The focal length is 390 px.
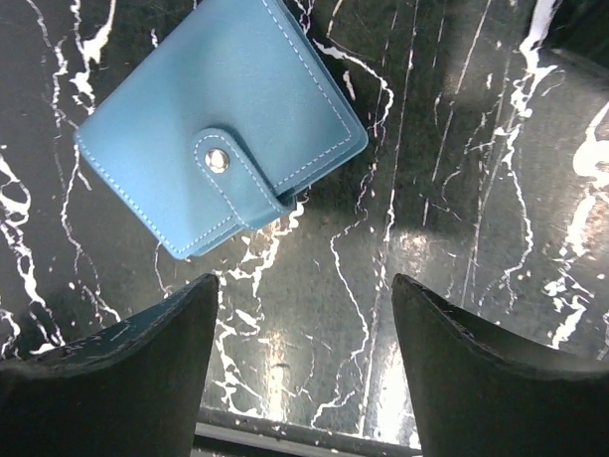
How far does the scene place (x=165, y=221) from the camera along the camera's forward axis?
0.18 m

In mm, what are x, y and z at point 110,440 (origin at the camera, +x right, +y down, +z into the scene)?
(-35, 38, 69)

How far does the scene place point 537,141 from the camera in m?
0.15

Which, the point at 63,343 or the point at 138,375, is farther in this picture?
the point at 63,343

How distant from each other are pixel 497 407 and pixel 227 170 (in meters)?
0.12

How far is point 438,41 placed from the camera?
0.14m

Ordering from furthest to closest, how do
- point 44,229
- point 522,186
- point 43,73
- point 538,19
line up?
point 44,229
point 43,73
point 522,186
point 538,19

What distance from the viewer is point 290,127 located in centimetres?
14.7

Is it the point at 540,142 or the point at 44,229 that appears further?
the point at 44,229

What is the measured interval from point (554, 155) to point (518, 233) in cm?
3.5

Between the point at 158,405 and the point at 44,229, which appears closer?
the point at 158,405

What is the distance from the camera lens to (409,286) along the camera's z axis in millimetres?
127

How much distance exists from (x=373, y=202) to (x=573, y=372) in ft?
0.41

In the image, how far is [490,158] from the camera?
0.15 meters

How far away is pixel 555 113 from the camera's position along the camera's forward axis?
14.3 cm

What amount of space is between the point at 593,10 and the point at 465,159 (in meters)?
0.07

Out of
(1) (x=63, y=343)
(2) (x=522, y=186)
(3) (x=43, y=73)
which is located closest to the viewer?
(2) (x=522, y=186)

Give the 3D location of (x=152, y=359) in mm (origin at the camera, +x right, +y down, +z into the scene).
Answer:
(-34, 29, 87)

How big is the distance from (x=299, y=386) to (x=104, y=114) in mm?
174

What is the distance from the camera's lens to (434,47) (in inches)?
5.64

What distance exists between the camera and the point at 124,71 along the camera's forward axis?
17.3cm

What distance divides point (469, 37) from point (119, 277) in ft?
0.68

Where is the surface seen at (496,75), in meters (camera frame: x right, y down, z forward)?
(0.071, -0.057, 0.142)
